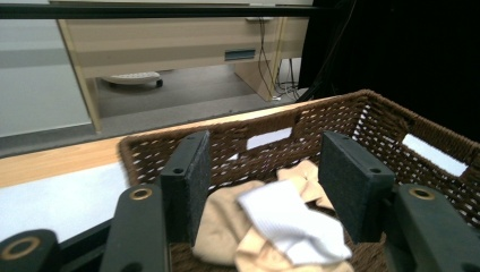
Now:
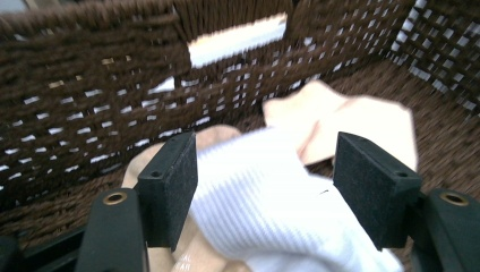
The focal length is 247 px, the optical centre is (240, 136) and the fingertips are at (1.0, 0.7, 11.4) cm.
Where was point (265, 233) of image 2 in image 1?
[284, 225]
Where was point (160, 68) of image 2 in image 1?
[233, 149]
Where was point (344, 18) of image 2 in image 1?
[320, 129]
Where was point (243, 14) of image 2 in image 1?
[273, 127]
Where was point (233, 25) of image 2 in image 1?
[267, 132]
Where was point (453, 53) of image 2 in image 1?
[379, 149]
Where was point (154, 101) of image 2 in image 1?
[227, 164]
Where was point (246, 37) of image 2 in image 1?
[272, 137]
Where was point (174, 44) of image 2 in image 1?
[243, 139]
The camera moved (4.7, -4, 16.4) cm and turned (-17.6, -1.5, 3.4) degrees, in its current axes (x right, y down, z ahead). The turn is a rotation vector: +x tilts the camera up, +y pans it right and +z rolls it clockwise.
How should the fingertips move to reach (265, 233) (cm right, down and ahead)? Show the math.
Same point in image 1: (284, 225)
Lens distortion: small
Without the rotation = (284, 225) rotated by (17.6, 1.5, -3.4) degrees = (291, 143)
Parallax in y = 143 - 233 = -90 px
Pixels from centre = 143 - 136 = 7 px
Depth = (focal length · move down - pixels from centre · move ahead) / parallax = (247 · (-4) - 7 · 16.4) / (-90) = (-988 - 114.8) / (-90) = -1102.8 / (-90) = 12.3 cm
Right of the camera = (x - centre x) · depth / focal length = (265 - 240) · 12.3 / 247 = 1.2 cm
Down from the camera = (y - centre y) · depth / focal length = (233 - 136) · 12.3 / 247 = 4.8 cm
From the fingertips = (right, down, depth) - fingertips = (1.2, 4.8, 12.3) - (1.0, 0.7, 11.4) = (0.2, 4.1, 0.9) cm
Between the fingers? no
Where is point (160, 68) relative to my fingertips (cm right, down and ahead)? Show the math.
Same point in image 1: (233, 149)
Lens distortion: small
Without the rotation = (233, 149) rotated by (17.6, 1.5, -3.4) degrees = (238, 72)
Parallax in x = 238 - 160 = 78 px
Pixels from centre = 238 - 240 = -2 px
Depth = (focal length · move right - pixels from centre · move ahead) / parallax = (247 · 4.7 - (-2) · 16.4) / 78 = (1160.9 - (-32.8)) / 78 = 1193.7 / 78 = 15.3 cm
Right of the camera = (x - centre x) · depth / focal length = (160 - 240) · 15.3 / 247 = -5.0 cm
Down from the camera = (y - centre y) · depth / focal length = (68 - 136) · 15.3 / 247 = -4.2 cm
From the fingertips = (right, down, depth) - fingertips = (-5.0, -4.2, 15.3) - (1.0, 0.7, 11.4) = (-6.0, -4.9, 3.9) cm
Between the fingers? no
